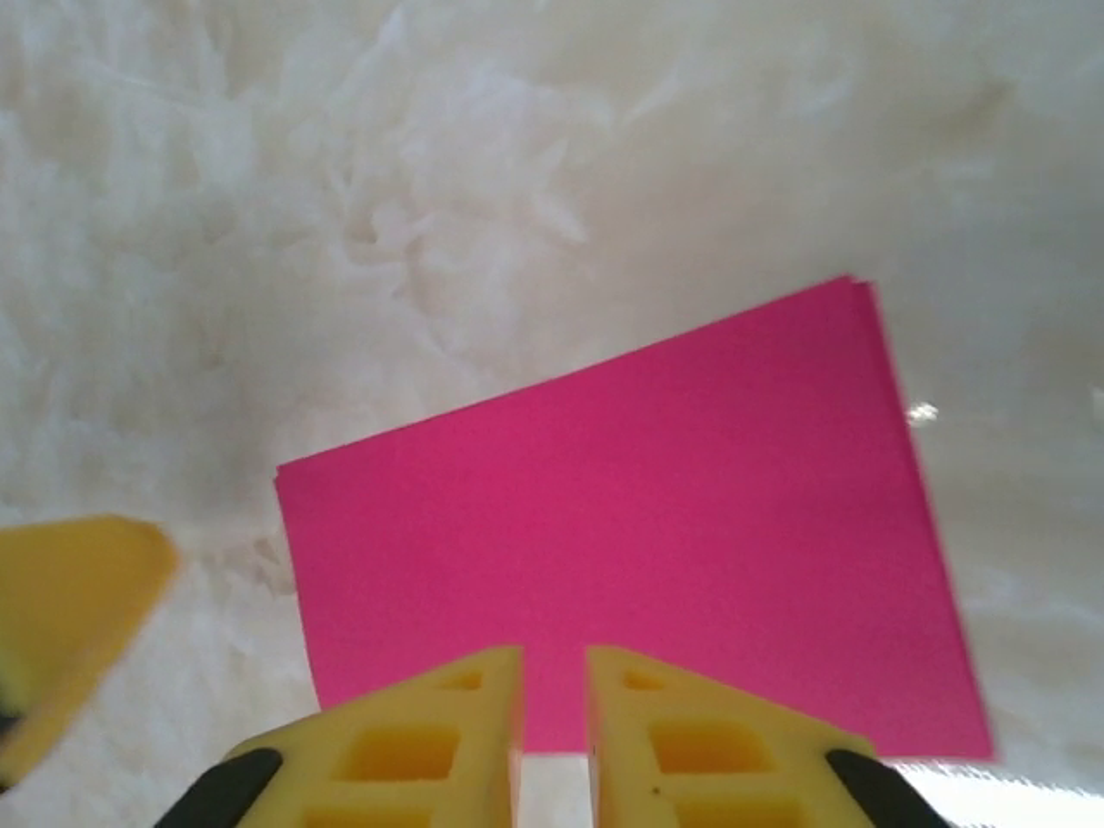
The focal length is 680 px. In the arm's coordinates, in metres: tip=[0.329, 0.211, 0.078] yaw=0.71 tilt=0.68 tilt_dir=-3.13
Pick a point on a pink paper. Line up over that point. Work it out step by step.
Pink paper: pixel (702, 501)
Spot straight below the gripper: (716, 568)
Gap right in the picture ≈ -0.003 m
Gap up in the picture ≈ 0.016 m
Picture right, in the arm's axes = (cos(yaw), sin(yaw)) = (cos(0.71), sin(0.71)) = (0.758, 0.652)
Picture up, in the arm's axes = (-sin(yaw), cos(yaw)) = (-0.652, 0.758)
Move = gap right × picture right + gap up × picture up = -0.003 × (0.758, 0.652) + 0.016 × (-0.652, 0.758) = (-0.013, 0.010) m
Goal = tip + move = (0.329, 0.211) + (-0.013, 0.010) = (0.316, 0.221) m
Distance to move = √((-0.013)² + 0.010²) = 0.016 m
Already lined up (within 0.02 m)? 0.016 < 0.02, so yes
